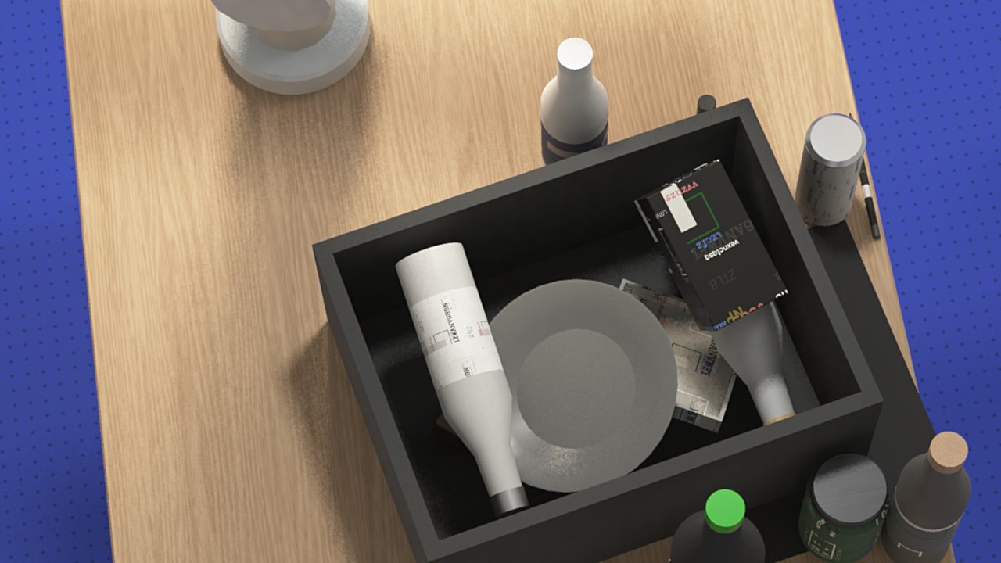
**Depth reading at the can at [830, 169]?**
2.44 meters.

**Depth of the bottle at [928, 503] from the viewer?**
2.28 meters.

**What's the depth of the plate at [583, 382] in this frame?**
2.39 meters.

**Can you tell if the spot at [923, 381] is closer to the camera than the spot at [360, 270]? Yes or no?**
No.

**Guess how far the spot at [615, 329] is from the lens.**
2.39 meters.

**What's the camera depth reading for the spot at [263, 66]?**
2.59 meters.

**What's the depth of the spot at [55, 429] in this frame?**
3.37 meters.

